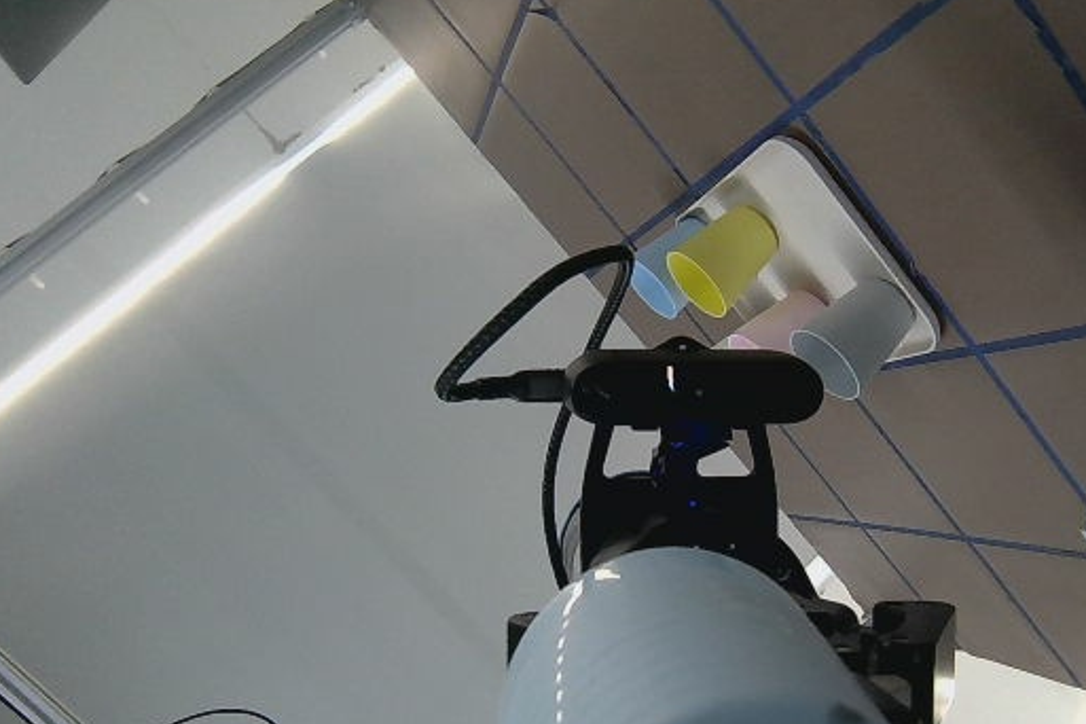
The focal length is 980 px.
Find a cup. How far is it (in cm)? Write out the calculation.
Location: (722, 259)
Edge pixels: (686, 294), (763, 218)
Apparent span = √((763 - 686)² + (294 - 218)²) = 108 px
Real span ≈ 9.8 cm
Depth = focal length × real span / apparent span = 980 × 9.8 / 108 = 88.9 cm
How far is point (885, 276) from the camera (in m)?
0.814
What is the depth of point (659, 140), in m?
0.945
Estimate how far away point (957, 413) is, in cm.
89.3
